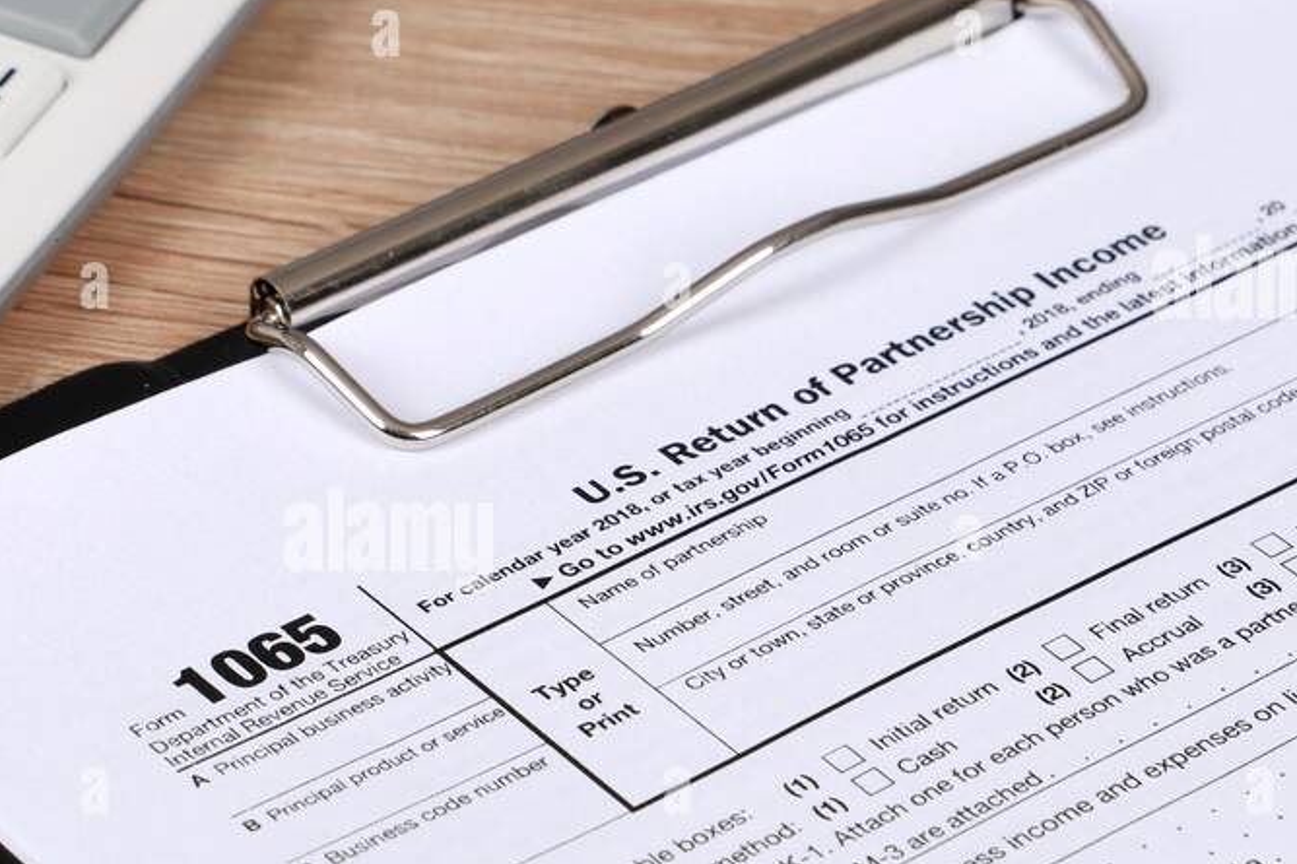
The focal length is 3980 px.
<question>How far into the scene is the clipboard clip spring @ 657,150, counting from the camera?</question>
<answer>51.2 cm.</answer>
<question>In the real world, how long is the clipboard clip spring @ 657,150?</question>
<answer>11.4 cm.</answer>
